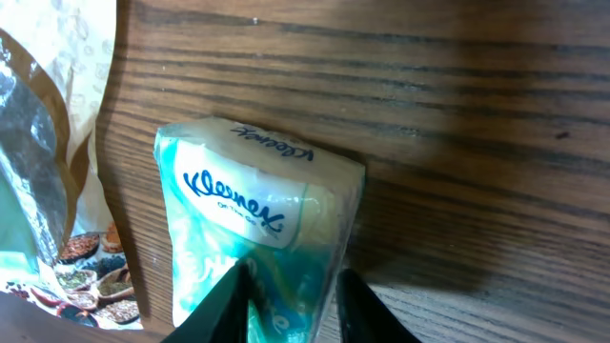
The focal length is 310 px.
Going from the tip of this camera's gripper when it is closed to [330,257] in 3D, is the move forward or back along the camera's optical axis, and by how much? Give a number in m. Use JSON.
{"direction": "back", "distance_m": 0.017}

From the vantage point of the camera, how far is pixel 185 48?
0.312ft

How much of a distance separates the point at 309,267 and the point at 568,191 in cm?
6.1

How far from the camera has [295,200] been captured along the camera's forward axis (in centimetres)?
7.3

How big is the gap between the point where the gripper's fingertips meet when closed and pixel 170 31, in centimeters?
8.8

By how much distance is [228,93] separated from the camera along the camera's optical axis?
9.5 cm

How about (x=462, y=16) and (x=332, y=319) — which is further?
(x=332, y=319)

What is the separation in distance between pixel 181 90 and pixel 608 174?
0.371ft

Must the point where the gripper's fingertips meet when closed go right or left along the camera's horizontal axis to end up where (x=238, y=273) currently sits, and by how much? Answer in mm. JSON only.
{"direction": "left", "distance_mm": 17}

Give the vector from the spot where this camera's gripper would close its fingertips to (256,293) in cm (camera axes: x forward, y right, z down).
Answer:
(-0.7, -1.3, 0.0)

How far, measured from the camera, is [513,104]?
65 millimetres

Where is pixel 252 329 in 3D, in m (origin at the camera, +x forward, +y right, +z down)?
(0.095, -0.016, 0.049)

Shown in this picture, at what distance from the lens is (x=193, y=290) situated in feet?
0.331

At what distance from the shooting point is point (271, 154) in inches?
3.19

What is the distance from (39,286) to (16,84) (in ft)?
0.313

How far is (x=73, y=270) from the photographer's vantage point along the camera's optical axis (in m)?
0.130

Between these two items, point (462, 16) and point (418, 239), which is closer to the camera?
point (462, 16)

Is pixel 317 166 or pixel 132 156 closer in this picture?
pixel 317 166

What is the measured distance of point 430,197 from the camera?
0.080 metres

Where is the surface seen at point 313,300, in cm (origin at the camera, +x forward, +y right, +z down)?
(8.2, 0.3, 3.5)

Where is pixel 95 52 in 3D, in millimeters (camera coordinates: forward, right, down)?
(98, -66, -38)

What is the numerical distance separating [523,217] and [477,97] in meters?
0.031

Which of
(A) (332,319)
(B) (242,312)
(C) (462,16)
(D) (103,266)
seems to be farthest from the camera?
(D) (103,266)

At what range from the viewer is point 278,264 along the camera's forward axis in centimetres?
8.1

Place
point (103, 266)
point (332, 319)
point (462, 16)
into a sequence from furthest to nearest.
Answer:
point (103, 266) → point (332, 319) → point (462, 16)

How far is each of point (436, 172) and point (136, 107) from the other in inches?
4.10

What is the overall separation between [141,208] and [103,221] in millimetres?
16
